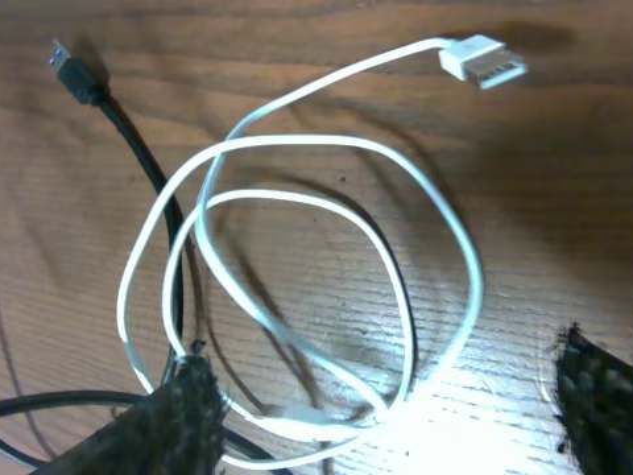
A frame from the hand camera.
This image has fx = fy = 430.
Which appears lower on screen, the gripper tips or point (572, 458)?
point (572, 458)

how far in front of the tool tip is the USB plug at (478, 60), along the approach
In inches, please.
3.1

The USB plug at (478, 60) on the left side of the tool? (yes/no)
no

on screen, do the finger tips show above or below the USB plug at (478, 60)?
below

